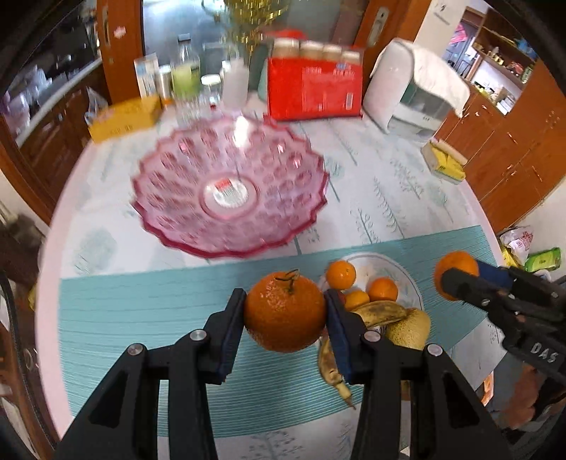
Measure the point at column 251, row 204 to the point at column 268, row 378, straight line. Answer in m. Reply in plain English. Approximately 0.249 meters.
What depth does the camera see the point at column 464, row 202 at, in m? Reply in plain English. The camera is 0.474 meters from the point at column 464, row 202.
I need the actual distance from the point at column 464, row 202 to the point at column 262, row 151, not the on-screen one. Answer in m. Reply in plain English. Just about 0.593 meters.
The point at column 268, row 378 or the point at column 259, row 259: which one is nearer the camera? Reply in plain English. Going with the point at column 268, row 378.
Does the point at column 251, row 204 sit beyond the 0.6 meters mark from the camera? No.
distance from the point at column 342, row 98 to the point at column 274, row 88, in m? Reply in plain English. Approximately 0.188 meters.
Report the depth value at the point at column 262, row 151. Answer in m. Reply in plain English. Somewhere near 0.357 meters.
